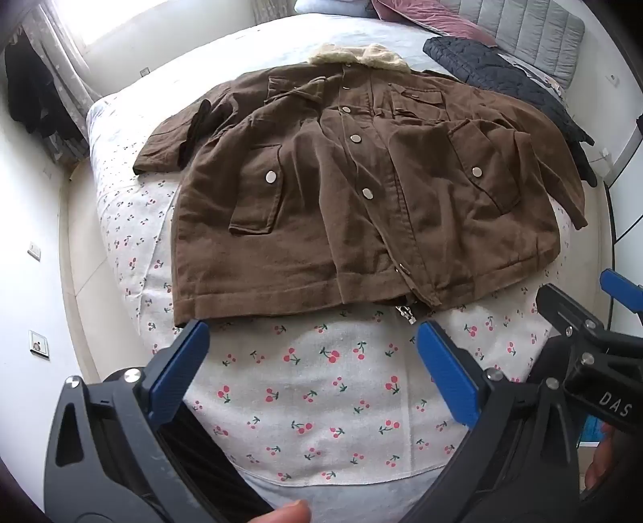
Input: Length of the straight line joining the surface at (491,198) and the cherry-print blanket at pixel (322,398)? I need it in cm.
Output: Approximately 31.3 cm
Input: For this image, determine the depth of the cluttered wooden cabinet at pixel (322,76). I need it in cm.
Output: I can't see the cluttered wooden cabinet here.
Input: Give a pixel on the brown coat, and its distance along the optical axis in cm.
Output: (354,189), 27.0 cm
Input: which one is more distant the surface at (243,449) or the surface at (239,111)
Output: The surface at (239,111)
